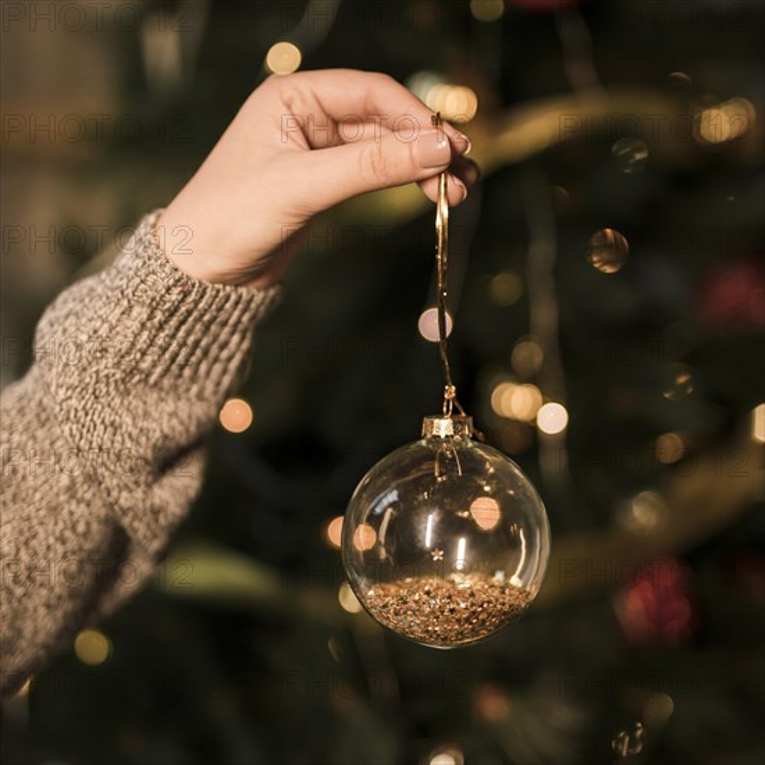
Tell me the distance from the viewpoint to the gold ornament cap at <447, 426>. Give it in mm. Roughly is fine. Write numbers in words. five hundred ninety-four millimetres
